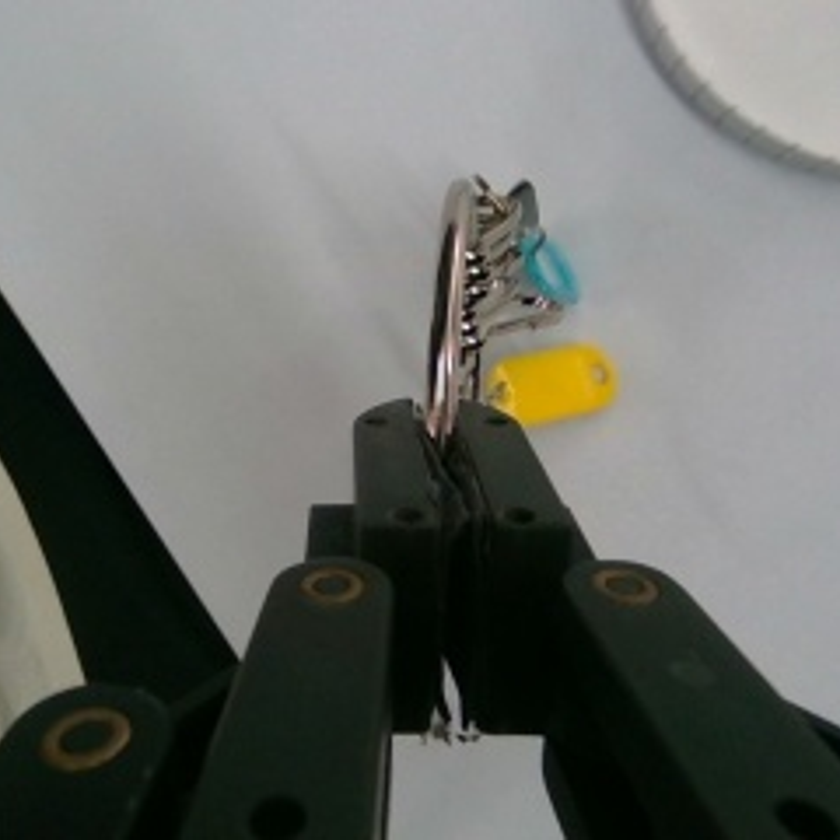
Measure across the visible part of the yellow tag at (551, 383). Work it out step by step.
True size ≈ 2.1 cm
Edges: (545, 353), (559, 418)
Size in pixels = √((559 - 545)² + (418 - 353)²) = 66 px
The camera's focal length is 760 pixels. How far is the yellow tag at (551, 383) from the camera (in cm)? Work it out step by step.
Depth = focal length × true size / size in pixels = 760 × 2.1 / 66 = 24.2 cm
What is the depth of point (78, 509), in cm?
36.4
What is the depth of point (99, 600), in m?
0.372
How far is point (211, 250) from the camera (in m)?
0.266
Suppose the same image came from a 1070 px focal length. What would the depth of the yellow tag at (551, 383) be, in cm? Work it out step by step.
Depth = focal length × true size / size in pixels = 1070 × 2.1 / 66 = 34.0 cm
